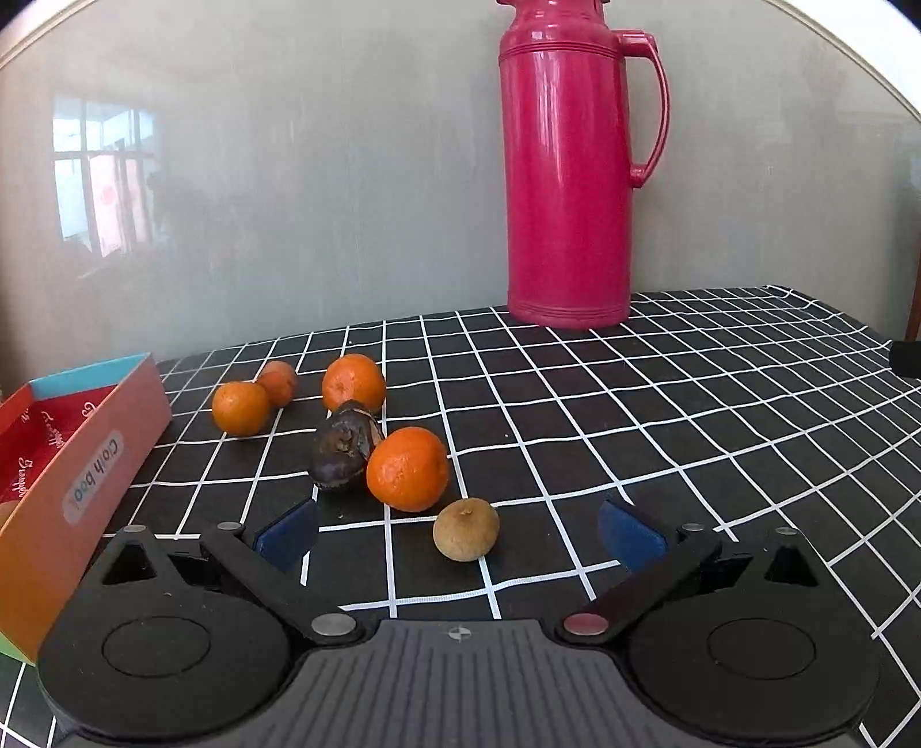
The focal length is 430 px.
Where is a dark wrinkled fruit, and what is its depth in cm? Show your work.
Location: (343, 445)
Edge pixels: (325, 490), (363, 405)
Apparent span = √((363 - 325)² + (490 - 405)²) = 93 px
Actual span ≈ 4.9 cm
Distance from the camera = focal length · actual span / apparent span = 430 · 4.9 / 93 = 22.7 cm
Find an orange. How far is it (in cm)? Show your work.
Location: (407, 468)
Edge pixels: (390, 506), (428, 431)
Apparent span = √((428 - 390)² + (506 - 431)²) = 84 px
Actual span ≈ 3.9 cm
Distance from the camera = focal length · actual span / apparent span = 430 · 3.9 / 84 = 20.0 cm
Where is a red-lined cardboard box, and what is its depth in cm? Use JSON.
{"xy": [107, 419], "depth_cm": 19.9}
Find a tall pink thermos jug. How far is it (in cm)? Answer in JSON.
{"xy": [570, 172], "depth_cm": 34.5}
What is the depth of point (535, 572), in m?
0.17
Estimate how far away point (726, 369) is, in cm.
31.4
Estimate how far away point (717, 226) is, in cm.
50.4
